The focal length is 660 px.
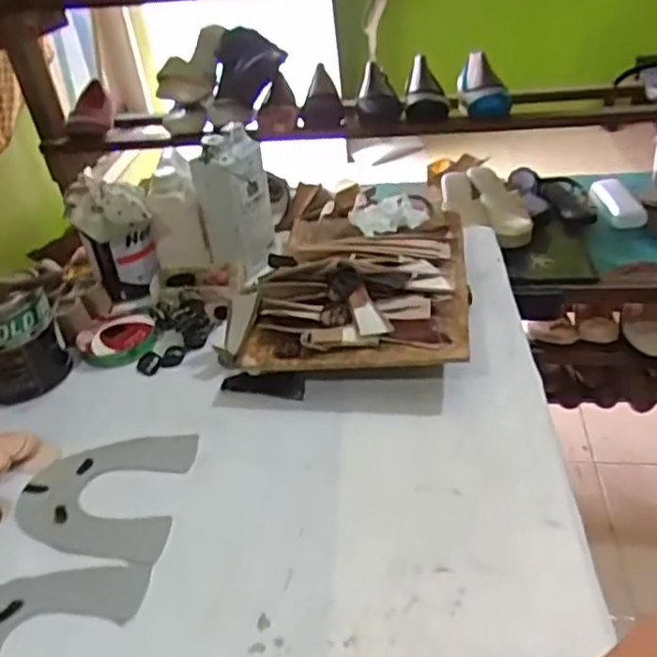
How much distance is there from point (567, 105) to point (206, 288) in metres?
0.774

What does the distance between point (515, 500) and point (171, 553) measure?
32.1cm

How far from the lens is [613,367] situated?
52.55 inches

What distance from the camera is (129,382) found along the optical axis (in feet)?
2.672

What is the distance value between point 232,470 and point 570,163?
1233 mm

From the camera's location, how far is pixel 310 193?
4.745 feet

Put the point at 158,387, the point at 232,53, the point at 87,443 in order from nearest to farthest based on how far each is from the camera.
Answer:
the point at 87,443
the point at 158,387
the point at 232,53

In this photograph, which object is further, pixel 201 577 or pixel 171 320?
pixel 171 320

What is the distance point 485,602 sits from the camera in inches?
21.22

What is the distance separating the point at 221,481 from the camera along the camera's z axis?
66.5 cm

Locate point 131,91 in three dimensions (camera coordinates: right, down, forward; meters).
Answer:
(-0.799, -0.964, 2.673)

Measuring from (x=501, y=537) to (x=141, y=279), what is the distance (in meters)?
0.617

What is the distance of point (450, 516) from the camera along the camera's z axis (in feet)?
1.991

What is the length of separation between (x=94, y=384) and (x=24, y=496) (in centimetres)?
17.7

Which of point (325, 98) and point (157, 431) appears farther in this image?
point (325, 98)

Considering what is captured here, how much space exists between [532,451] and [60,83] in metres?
2.227

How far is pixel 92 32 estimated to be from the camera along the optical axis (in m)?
2.369

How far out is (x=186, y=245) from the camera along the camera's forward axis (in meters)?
0.954

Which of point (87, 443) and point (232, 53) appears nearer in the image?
point (87, 443)

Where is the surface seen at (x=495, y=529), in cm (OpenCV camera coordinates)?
(15.0, 18.1, 59.2)

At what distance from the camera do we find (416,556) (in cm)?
57.8

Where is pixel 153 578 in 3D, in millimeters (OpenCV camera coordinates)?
(-154, 220, 583)

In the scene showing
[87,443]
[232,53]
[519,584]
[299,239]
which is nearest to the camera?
[519,584]
